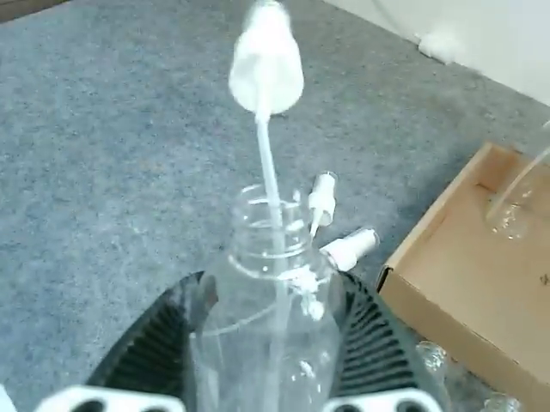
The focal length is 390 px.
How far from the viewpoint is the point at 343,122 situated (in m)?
0.38

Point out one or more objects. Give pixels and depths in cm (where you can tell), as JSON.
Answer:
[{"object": "cardboard box", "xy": [464, 284], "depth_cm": 26.4}, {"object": "clear bottle", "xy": [267, 336]}]

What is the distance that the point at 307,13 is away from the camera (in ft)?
1.71

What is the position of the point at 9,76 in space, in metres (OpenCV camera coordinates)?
(-0.296, -0.139, 0.414)

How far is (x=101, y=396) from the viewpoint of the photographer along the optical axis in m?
0.07

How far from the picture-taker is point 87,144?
1.141 ft

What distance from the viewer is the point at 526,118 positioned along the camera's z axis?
0.39 m

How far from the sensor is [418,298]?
0.721ft

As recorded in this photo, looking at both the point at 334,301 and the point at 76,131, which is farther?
the point at 76,131

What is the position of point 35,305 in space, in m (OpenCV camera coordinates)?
(-0.160, 0.064, 0.250)

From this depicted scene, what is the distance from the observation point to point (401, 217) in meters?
0.30

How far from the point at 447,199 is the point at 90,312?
0.24m

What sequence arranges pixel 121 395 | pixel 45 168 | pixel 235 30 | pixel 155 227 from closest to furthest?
pixel 121 395 < pixel 155 227 < pixel 45 168 < pixel 235 30

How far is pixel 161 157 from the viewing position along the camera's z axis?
1.115ft

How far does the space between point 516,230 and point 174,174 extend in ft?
0.90

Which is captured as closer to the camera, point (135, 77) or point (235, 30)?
point (135, 77)

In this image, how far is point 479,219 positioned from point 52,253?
12.43 inches

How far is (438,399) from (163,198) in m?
0.27
